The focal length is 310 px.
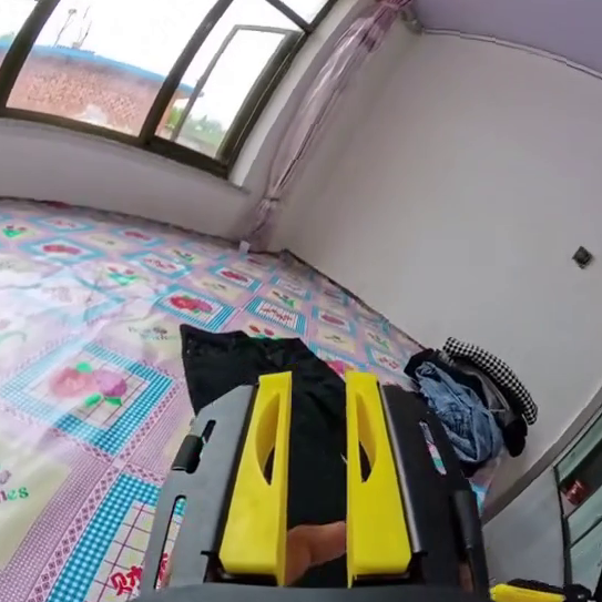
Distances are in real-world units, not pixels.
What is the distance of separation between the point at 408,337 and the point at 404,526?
2067 mm

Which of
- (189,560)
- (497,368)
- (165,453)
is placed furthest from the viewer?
(497,368)

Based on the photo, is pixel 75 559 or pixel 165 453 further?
pixel 165 453

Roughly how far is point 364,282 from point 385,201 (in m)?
0.62

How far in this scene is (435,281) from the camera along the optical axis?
1980 millimetres

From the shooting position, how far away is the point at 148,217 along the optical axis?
76.15 inches

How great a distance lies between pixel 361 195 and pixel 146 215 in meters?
1.52

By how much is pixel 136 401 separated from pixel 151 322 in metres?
0.34

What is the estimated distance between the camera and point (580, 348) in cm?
139.5

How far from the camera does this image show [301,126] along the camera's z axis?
2.13 m

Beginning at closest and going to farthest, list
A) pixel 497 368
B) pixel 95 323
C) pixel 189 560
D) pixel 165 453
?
pixel 189 560 → pixel 165 453 → pixel 95 323 → pixel 497 368

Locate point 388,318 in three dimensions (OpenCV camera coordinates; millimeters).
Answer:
(608, 109, 2139)

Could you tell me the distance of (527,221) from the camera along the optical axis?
5.398ft

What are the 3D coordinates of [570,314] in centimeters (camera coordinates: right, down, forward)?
(159.3, -2.5, 145.1)

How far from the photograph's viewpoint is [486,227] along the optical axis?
1.81m

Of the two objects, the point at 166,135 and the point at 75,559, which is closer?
the point at 75,559

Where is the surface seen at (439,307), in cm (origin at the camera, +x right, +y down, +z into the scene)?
(90.3, 1.3, 194.3)

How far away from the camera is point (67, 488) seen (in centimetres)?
33.0

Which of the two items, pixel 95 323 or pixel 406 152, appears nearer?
pixel 95 323

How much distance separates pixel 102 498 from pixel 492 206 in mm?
2288

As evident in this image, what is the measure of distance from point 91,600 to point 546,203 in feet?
8.04

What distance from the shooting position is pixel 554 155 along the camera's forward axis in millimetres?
1535

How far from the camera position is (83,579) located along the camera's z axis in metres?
0.23
